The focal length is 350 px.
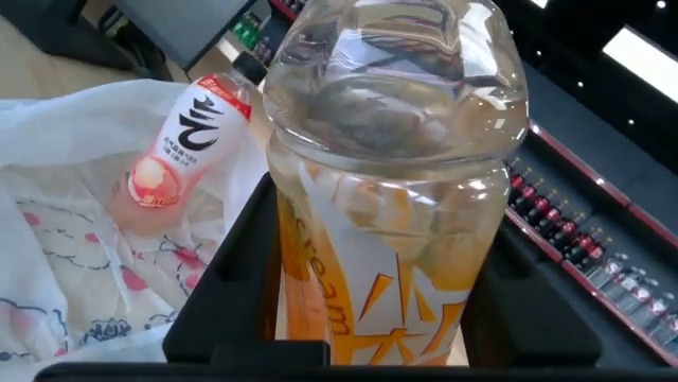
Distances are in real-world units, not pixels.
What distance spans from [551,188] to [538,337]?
6.178 ft

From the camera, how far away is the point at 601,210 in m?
1.598

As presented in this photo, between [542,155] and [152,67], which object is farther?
[542,155]

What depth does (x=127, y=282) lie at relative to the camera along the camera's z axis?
0.297 meters

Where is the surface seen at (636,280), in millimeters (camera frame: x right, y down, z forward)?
(1299, 392, 1487)

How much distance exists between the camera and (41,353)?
21.5cm

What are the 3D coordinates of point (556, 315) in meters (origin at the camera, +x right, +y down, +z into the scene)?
(0.046, 0.026, 0.071)

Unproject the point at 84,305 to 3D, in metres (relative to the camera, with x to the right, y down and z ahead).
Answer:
(-0.190, 0.086, 0.258)

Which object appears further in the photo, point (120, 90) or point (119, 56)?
point (119, 56)

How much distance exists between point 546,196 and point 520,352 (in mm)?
1870

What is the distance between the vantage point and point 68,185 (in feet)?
1.083

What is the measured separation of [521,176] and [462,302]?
1849 mm

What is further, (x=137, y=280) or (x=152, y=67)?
(x=152, y=67)

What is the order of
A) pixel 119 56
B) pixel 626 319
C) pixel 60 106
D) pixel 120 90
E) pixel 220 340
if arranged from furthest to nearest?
1. pixel 626 319
2. pixel 119 56
3. pixel 120 90
4. pixel 60 106
5. pixel 220 340

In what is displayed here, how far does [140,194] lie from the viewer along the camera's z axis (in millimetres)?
331

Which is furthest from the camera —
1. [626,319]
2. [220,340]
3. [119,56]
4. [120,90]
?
[626,319]

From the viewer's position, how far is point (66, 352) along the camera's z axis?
8.72 inches

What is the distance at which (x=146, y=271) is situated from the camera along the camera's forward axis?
0.325m

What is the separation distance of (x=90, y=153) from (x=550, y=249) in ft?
5.844

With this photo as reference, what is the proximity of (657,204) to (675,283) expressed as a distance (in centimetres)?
37.6

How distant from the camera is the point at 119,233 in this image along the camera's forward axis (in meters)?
0.333

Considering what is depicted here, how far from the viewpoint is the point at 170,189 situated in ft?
1.107

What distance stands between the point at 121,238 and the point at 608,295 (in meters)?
1.888
